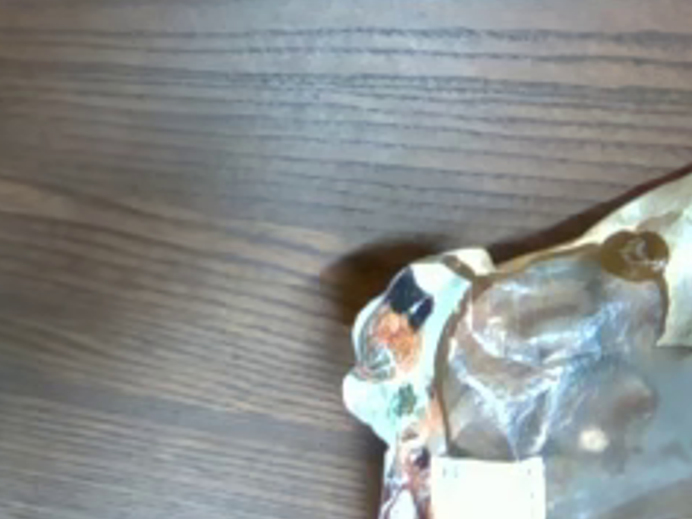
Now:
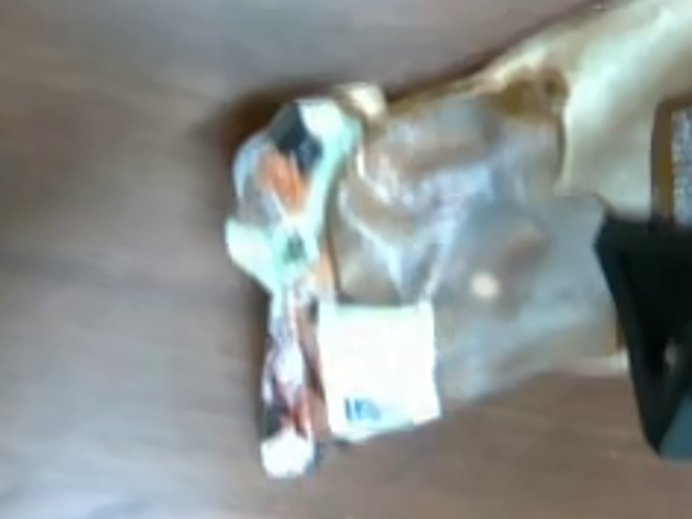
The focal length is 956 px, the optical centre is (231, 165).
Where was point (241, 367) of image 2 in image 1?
[355, 515]
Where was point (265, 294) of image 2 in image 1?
[378, 444]
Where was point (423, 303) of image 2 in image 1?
[533, 456]
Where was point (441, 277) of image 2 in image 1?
[550, 430]
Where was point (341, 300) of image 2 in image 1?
[453, 453]
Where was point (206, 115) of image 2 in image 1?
[322, 270]
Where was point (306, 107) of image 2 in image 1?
[417, 265]
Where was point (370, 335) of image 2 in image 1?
[481, 487]
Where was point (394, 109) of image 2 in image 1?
[500, 268]
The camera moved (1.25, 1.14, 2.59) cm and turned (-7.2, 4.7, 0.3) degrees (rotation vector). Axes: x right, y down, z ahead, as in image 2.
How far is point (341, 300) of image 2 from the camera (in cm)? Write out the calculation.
In image 1: (453, 453)
Lens distortion: small
With the camera's turn undone = (453, 453) rotated by (7.2, -4.7, -0.3) degrees = (368, 322)
Shift in x = 368 - 341 = 27 px
Pixels from centre = 368 - 231 = 137 px
Depth = (focal length * move right - pixels from centre * move ahead) / shift = (956 * 1.25 - 137 * 2.59) / 27 = (1195 - 354.83) / 27 = 840.17 / 27 = 31.1 cm
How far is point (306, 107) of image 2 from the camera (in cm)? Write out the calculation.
In image 1: (417, 265)
Lens distortion: small
With the camera's turn undone = (417, 265) rotated by (7.2, -4.7, -0.3) degrees = (336, 143)
Shift in y = 143 - 107 = 36 px
Pixels from centre = 143 - 165 = -22 px
Depth = (focal length * move down - pixels from centre * move ahead) / shift = (956 * 1.14 - (-22) * 2.59) / 36 = (1089.84 - (-56.98)) / 36 = 1146.82 / 36 = 31.9 cm
